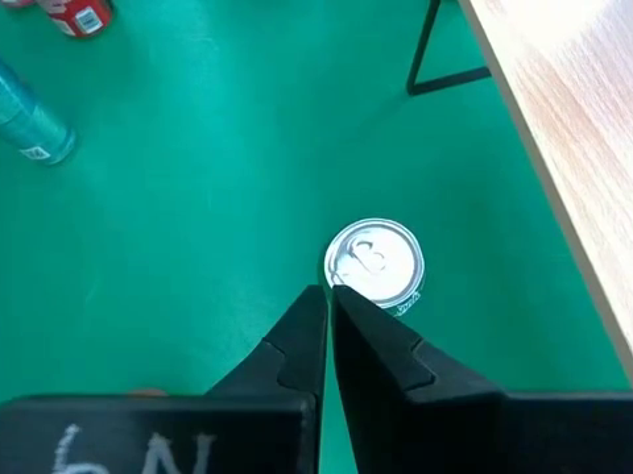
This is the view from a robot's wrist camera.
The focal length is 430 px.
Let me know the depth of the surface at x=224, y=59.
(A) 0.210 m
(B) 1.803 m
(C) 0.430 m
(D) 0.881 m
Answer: C
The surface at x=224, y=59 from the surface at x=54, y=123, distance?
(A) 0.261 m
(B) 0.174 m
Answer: B
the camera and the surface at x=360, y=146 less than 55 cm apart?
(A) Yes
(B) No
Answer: A
